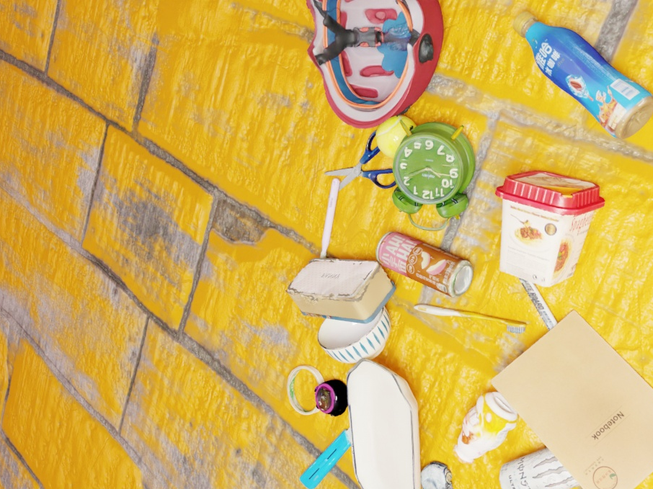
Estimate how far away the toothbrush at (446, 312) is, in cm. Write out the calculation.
Opposite edges: (413, 306), (526, 328)
True size parallel to the image plane ≈ 16.6 cm
Apparent size = √((526 − 413)² + (328 − 306)²) = 115 px
Focal length ≈ 660 px
Depth = focal length × true size / apparent size = 660 × 16.6 / 115 = 95.3 cm
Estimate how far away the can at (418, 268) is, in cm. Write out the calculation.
Opposite edges: (377, 243), (471, 283)
True size parallel to the image plane ≈ 15.0 cm
Apparent size = √((471 − 377)² + (283 − 243)²) = 102 px
Depth = focal length × true size / apparent size = 660 × 15.0 / 102 = 97.1 cm
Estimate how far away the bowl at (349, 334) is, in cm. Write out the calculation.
Opposite edges: (317, 341), (390, 328)
True size parallel to the image plane ≈ 11.5 cm
Apparent size = √((390 − 317)² + (341 − 328)²) = 74 px
Depth = focal length × true size / apparent size = 660 × 11.5 / 74 = 102.6 cm
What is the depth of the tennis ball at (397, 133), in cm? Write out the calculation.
Opposite edges: (407, 117), (381, 152)
True size parallel to the image plane ≈ 6.7 cm
Apparent size = √((407 − 381)² + (152 − 117)²) = 44 px
Depth = focal length × true size / apparent size = 660 × 6.7 / 44 = 100.5 cm
